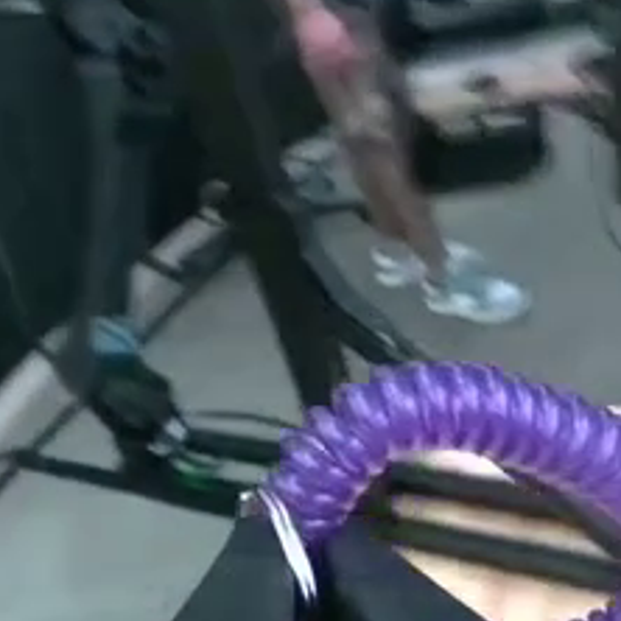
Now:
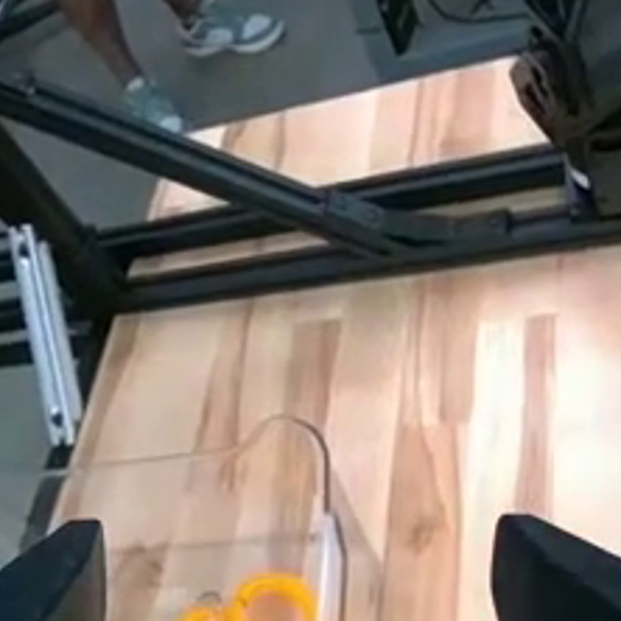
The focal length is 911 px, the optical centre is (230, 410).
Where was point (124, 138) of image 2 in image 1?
hidden
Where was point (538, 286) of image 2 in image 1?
out of view
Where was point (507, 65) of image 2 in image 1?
out of view
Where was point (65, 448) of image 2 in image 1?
out of view
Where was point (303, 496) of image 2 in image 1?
out of view
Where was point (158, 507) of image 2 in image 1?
out of view
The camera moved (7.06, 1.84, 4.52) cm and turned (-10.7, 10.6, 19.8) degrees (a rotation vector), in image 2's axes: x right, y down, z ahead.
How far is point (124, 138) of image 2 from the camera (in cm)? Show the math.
Match in image 1: hidden, so can't triangulate
Estimated depth ≈ 53.0 cm
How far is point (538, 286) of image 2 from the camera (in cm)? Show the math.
Match in image 1: out of view, so can't triangulate
Estimated depth ≈ 53.5 cm
